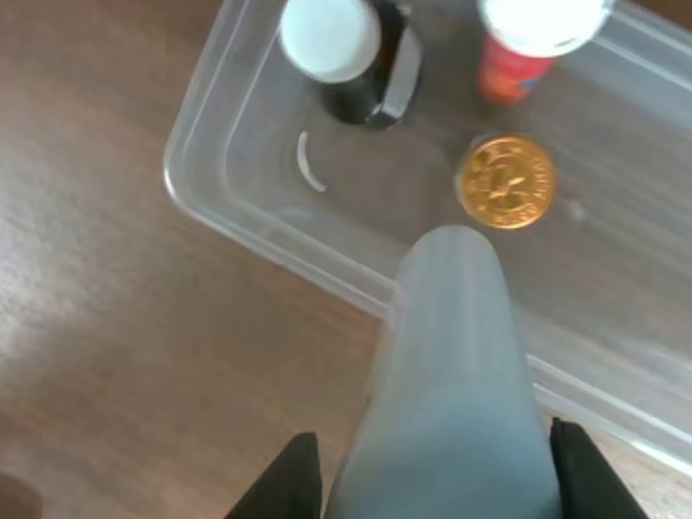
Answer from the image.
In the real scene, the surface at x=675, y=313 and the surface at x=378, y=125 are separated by 176mm, point to point.
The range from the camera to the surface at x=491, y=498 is 75mm.
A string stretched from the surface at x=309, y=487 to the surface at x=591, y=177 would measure 257mm.
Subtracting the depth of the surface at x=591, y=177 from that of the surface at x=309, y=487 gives -212mm.
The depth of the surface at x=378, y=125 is 285mm.
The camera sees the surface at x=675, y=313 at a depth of 299mm.
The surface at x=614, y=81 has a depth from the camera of 288mm.
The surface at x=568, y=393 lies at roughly 317mm from the camera.
